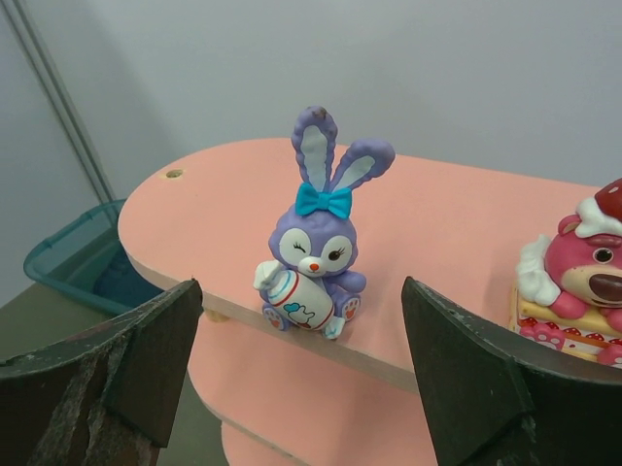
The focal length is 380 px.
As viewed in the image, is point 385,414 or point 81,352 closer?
point 81,352

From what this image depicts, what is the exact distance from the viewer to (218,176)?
0.291 meters

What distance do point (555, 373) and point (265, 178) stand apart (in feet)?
0.794

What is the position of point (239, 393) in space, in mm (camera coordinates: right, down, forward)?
(-62, 136, 328)

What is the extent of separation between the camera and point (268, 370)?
34.4 centimetres

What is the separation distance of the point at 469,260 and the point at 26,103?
85.6cm

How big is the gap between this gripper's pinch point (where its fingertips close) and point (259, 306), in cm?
4.3

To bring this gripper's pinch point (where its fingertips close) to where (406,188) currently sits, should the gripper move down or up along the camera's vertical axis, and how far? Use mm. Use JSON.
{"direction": "up", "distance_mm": 52}

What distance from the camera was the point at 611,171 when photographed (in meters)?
0.440

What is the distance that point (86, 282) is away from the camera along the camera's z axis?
0.699m

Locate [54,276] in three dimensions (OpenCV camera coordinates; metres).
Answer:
(-0.477, 0.075, 0.702)

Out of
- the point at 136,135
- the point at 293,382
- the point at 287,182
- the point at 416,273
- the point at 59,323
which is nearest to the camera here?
the point at 416,273

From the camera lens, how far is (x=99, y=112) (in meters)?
0.757

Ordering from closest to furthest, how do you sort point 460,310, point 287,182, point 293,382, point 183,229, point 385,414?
point 460,310 → point 183,229 → point 287,182 → point 385,414 → point 293,382

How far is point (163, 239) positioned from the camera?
23.3cm

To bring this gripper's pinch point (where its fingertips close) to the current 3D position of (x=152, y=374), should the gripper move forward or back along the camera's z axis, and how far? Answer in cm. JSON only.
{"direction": "back", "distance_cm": 4.7}

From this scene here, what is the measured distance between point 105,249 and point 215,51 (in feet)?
1.589

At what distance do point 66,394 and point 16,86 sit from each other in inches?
34.01

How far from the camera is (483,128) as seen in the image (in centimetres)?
47.3

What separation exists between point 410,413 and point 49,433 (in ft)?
0.962

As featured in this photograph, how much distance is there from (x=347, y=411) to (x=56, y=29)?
2.595 ft

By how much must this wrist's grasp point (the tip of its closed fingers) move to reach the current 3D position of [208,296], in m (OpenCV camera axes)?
(-0.049, 0.011, 0.048)

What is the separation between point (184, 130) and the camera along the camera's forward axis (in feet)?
2.266

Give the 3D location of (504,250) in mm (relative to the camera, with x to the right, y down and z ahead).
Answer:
(103, 8, 202)

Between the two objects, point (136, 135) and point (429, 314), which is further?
point (136, 135)

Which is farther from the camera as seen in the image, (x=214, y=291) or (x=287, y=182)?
(x=287, y=182)

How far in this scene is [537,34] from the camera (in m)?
0.394
